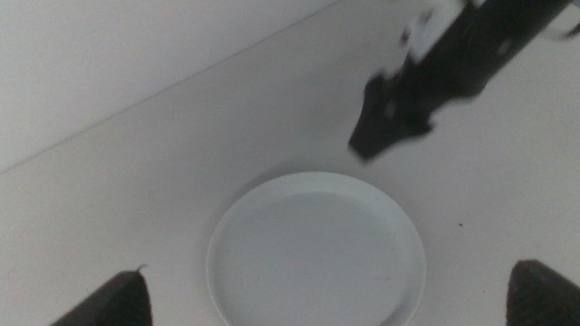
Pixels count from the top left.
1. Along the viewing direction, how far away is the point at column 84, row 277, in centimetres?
Estimated at 54.8 centimetres.
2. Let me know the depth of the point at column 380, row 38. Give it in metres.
Somewhere near 0.772 metres.
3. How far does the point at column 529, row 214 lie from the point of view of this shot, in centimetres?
It's 56.5 centimetres away.
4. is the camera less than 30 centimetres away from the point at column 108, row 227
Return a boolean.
false
